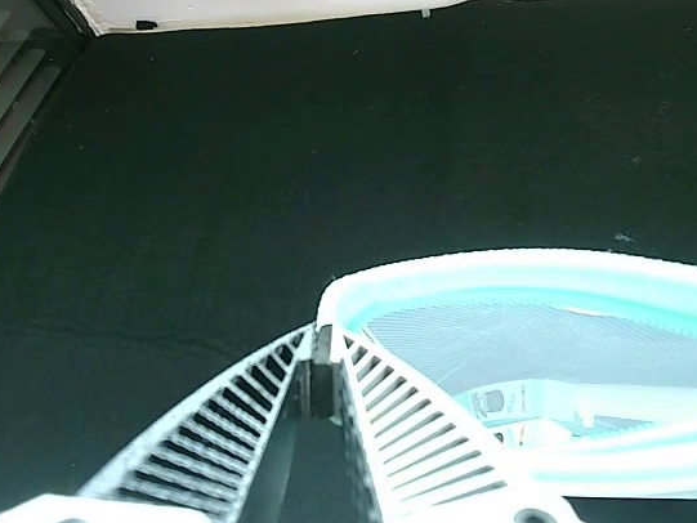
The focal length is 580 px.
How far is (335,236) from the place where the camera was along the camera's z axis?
1.404ft

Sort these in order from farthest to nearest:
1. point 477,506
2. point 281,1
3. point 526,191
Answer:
point 281,1 > point 526,191 > point 477,506

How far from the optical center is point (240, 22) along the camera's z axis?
1.971 feet

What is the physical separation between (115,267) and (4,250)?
0.111 m

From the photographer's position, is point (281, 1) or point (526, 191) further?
point (281, 1)

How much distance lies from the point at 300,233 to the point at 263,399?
33.0 cm

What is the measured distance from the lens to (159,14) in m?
0.622

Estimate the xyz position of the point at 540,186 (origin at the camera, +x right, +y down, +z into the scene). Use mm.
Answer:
(133, -52, 399)

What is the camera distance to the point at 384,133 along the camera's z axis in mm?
460

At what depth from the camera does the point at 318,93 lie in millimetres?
500

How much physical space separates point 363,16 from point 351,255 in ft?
0.798

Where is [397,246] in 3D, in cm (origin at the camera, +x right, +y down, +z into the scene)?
(3.5, -1.0, 41.0)

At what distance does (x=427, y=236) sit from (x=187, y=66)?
310 mm

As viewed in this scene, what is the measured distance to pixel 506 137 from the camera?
1.395ft

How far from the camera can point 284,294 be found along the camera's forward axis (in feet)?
1.367

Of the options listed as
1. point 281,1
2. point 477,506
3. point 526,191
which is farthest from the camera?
point 281,1

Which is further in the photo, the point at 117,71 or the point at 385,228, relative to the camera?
the point at 117,71

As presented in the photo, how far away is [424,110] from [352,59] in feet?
0.306

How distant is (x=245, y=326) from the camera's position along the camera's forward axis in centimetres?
41.3

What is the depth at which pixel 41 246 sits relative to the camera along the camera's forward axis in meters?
0.495

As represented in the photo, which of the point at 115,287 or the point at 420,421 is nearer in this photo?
the point at 420,421

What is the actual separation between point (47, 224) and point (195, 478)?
0.480 meters

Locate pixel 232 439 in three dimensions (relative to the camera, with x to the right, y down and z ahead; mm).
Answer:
(-19, 30, 99)
